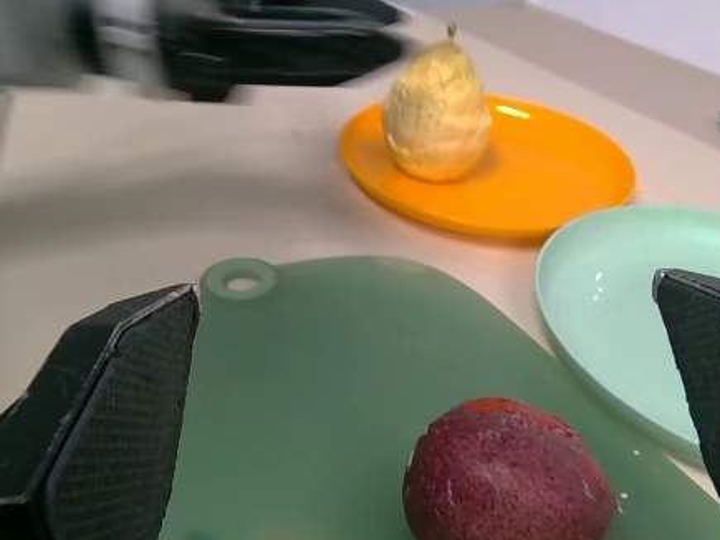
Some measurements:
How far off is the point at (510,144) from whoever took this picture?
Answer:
Around 49.0 cm.
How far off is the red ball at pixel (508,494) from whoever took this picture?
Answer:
Around 19.0 cm.
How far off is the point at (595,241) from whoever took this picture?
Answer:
Around 37.6 cm.
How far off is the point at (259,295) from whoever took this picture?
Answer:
Around 32.5 cm.
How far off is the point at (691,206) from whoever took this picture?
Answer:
Around 43.4 cm.
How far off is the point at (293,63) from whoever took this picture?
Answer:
Around 27.4 cm.
